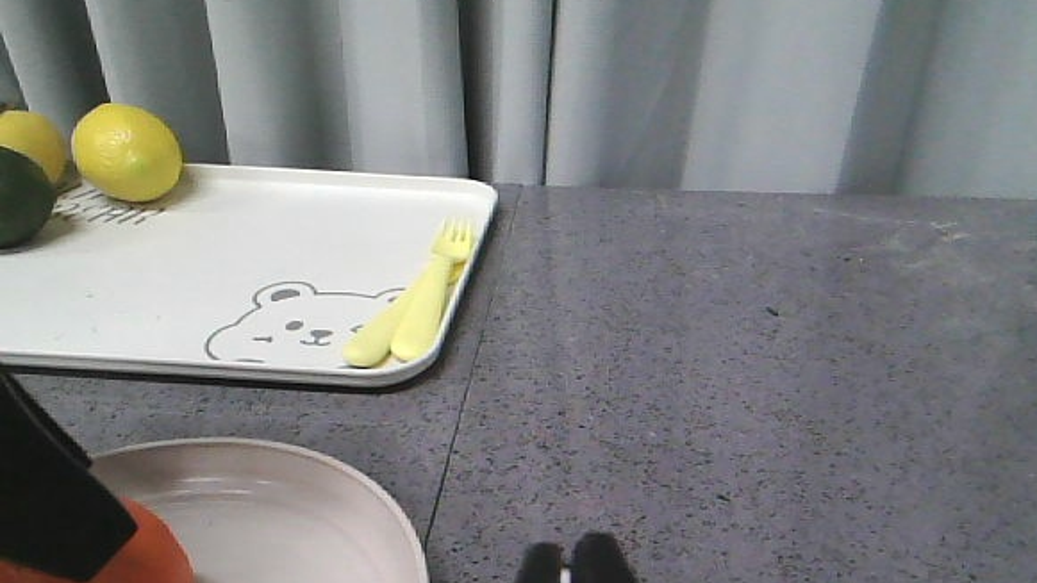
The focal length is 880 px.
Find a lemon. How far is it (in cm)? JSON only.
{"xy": [125, 150], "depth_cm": 59.0}
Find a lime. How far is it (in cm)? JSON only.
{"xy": [25, 189], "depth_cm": 55.0}
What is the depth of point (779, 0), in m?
0.622
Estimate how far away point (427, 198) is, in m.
0.652
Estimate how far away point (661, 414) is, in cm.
43.5
